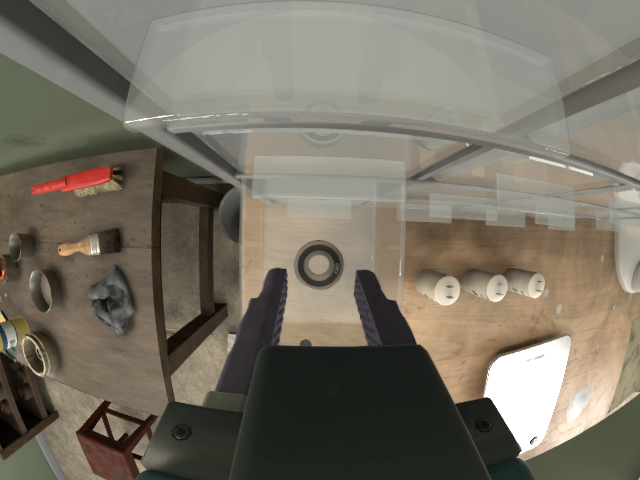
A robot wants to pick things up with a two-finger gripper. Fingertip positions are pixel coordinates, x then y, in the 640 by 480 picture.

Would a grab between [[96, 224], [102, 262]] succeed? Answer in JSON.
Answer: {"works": true}

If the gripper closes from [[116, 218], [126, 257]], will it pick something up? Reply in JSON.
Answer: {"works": false, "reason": "slips"}

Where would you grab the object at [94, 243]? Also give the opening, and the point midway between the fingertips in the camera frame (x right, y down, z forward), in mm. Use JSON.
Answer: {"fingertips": [[86, 230], [89, 258]], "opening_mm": 65, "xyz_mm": [-535, 11, 501]}

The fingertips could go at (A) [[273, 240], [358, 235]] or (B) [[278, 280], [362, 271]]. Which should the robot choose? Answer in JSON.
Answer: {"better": "B", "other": "blocked"}

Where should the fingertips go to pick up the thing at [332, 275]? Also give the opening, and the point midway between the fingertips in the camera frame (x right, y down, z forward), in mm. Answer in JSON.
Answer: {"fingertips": [[284, 268], [353, 252]], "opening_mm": 57, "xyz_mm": [-1, 17, 225]}

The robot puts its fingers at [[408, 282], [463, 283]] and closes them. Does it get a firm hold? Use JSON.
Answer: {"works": true}

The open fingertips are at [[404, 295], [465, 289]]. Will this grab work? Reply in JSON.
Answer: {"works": true}

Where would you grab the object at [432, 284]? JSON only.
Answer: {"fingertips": [[426, 308], [446, 262]]}

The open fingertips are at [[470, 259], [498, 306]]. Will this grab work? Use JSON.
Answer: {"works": true}

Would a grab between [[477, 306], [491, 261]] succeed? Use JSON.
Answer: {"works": true}

